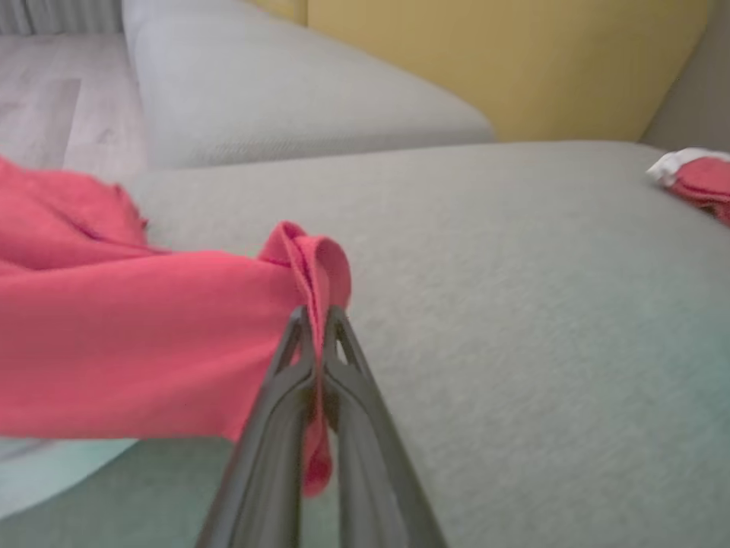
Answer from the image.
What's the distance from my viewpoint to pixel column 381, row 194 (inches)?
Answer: 11.9 inches
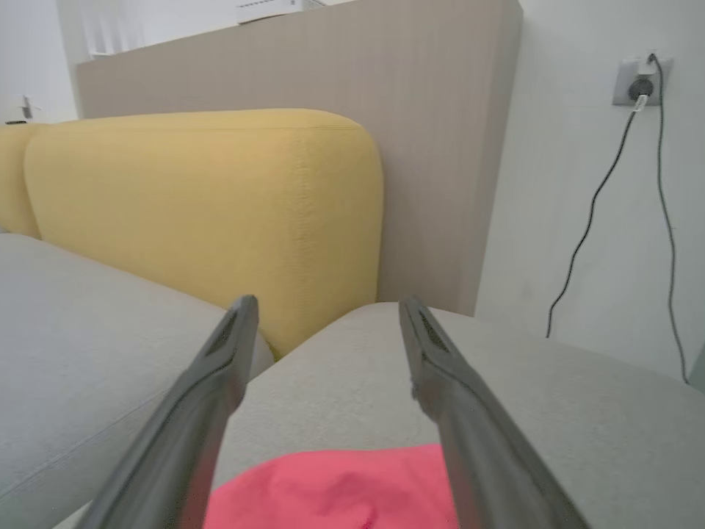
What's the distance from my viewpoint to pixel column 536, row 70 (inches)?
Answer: 34.0 inches
